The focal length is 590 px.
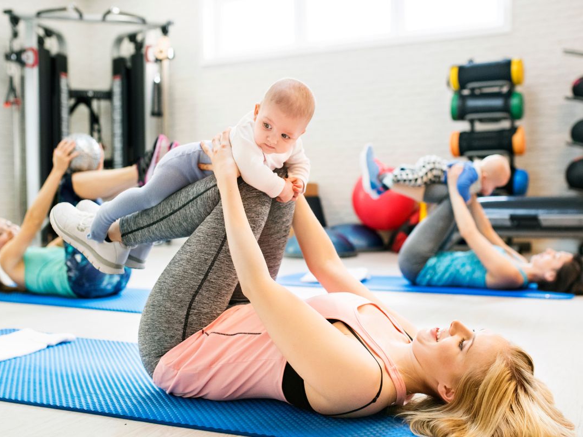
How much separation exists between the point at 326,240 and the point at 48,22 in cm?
710

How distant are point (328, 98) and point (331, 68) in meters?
0.37

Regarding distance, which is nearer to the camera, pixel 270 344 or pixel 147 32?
pixel 270 344

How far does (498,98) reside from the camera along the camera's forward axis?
5.85m

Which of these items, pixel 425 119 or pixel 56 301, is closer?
pixel 56 301

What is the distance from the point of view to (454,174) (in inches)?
147

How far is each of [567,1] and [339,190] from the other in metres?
3.21

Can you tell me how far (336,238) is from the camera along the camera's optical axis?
6033 millimetres

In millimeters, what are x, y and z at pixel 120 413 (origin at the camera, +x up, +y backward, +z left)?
(-507, -1551, 445)

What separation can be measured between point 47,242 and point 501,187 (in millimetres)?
4879

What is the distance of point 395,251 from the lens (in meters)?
6.57

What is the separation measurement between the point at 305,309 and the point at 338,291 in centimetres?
47

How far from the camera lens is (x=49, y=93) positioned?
6807 millimetres

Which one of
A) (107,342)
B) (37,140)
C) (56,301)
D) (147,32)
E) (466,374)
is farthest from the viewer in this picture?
(147,32)

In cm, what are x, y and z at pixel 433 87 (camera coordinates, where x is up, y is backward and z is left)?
(150, -676, -162)

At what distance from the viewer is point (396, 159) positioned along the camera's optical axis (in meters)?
6.95

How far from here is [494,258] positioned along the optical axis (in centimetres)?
365

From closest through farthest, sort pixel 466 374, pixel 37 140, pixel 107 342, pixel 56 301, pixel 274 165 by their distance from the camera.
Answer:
pixel 466 374 < pixel 274 165 < pixel 107 342 < pixel 56 301 < pixel 37 140

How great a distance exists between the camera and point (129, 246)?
1.92 meters

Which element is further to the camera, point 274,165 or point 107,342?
point 107,342

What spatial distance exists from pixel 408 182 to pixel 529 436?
2.79 m

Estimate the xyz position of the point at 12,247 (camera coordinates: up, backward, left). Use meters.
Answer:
(-0.16, -3.40, 1.59)

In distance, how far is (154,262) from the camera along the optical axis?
5523mm
